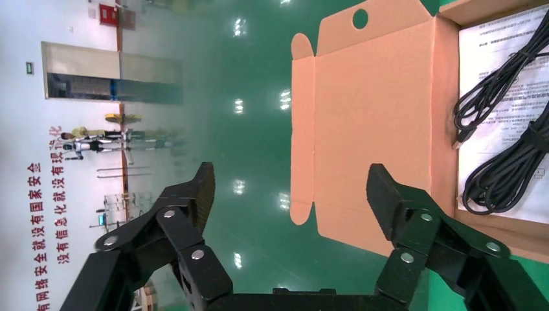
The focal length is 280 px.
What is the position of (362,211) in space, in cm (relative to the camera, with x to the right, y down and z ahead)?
(12.5, 7.5, 39.9)

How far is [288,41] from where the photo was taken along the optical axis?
0.523 metres

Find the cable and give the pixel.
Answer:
[511, 168]

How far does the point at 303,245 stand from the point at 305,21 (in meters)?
0.403

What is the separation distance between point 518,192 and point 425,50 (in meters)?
0.173

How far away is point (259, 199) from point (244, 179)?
3.03 inches

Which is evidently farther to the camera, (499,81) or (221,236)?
(221,236)

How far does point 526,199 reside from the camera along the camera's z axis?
0.267 meters

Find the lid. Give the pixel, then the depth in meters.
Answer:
(375, 116), 0.368 meters

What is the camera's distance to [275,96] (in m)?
0.567

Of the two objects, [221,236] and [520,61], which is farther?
[221,236]

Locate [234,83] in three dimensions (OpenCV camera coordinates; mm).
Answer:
(-103, -189, 705)

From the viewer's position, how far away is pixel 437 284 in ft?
1.107

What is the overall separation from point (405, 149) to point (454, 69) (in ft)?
0.336

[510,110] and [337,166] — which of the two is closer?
[510,110]

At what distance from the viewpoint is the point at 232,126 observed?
0.726 meters

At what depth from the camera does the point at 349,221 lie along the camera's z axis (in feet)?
1.383

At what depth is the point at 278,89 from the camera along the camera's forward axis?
55.8 centimetres

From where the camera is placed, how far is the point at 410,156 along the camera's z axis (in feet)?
1.110
